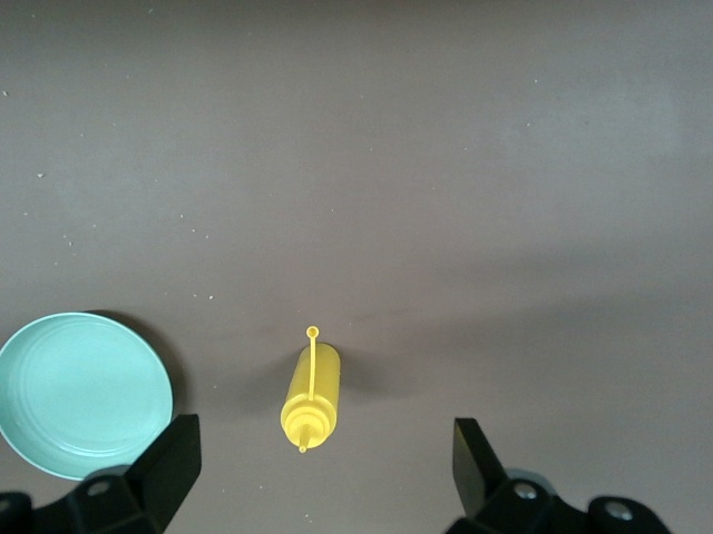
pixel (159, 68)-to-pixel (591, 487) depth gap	8.1 cm
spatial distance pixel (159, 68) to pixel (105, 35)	6.4 cm
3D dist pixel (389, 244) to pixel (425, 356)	13.8 cm
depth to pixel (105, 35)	44.4 cm
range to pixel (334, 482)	52.3 cm
